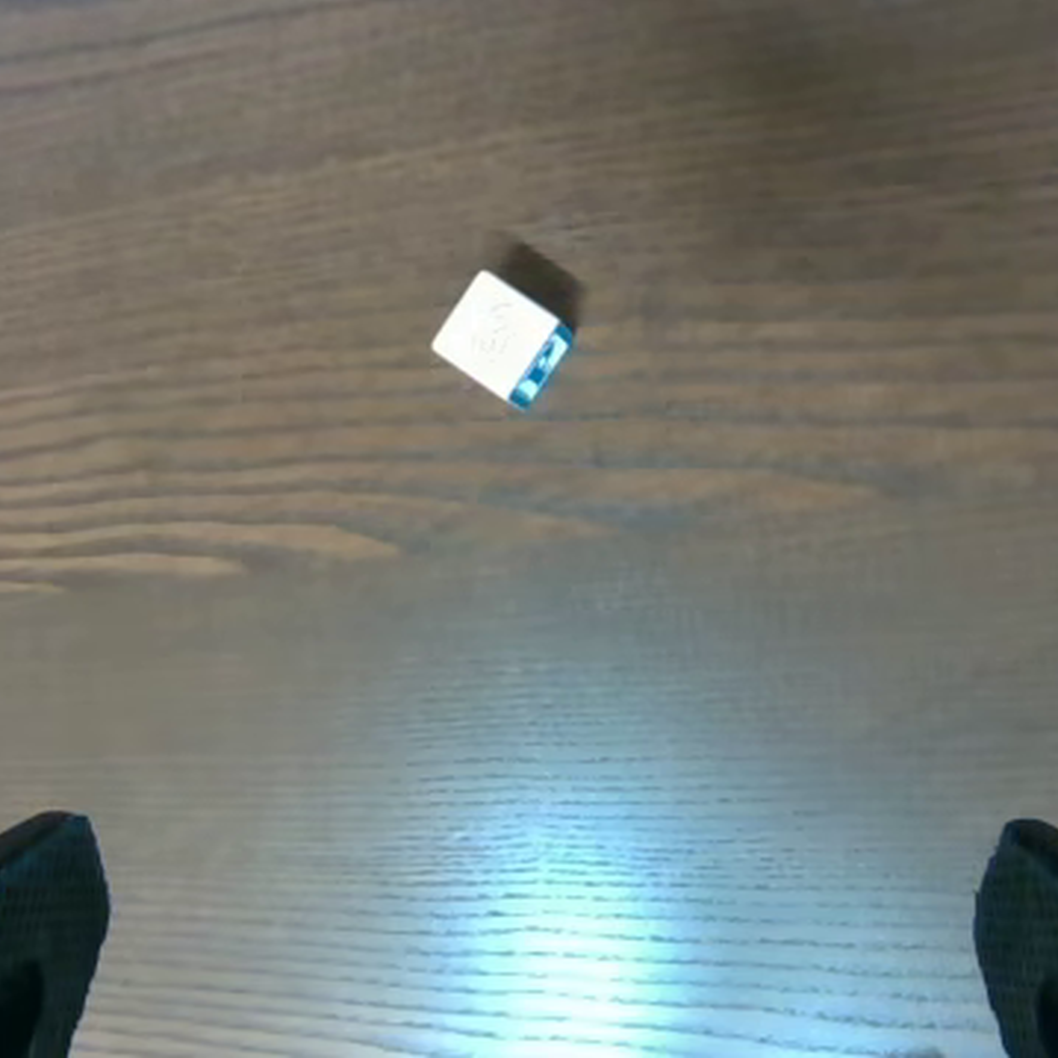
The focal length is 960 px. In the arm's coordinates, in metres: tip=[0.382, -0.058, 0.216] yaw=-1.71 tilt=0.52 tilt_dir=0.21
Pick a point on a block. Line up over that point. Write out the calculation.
Block: pixel (502, 337)
Going straight down, the gripper lands at: (659, 654)
Error right in the picture ≈ -0.047 m
Error up in the picture ≈ 0.099 m
Picture right, in the arm's axes = (cos(yaw), sin(yaw)) = (cos(-1.71), sin(-1.71)) = (-0.139, -0.990)
Picture up, in the arm's axes = (-sin(yaw), cos(yaw)) = (0.990, -0.139)
Move = error right × picture right + error up × picture up = -0.047 × (-0.139, -0.990) + 0.099 × (0.990, -0.139) = (0.105, 0.033) m
Target = tip + move = (0.382, -0.058) + (0.105, 0.033) = (0.487, -0.025) m
Length of the move = √(0.105² + 0.033²) = 0.110 m
Lined up already (within 0.02 m)? 0.110 ≥ 0.02, so no
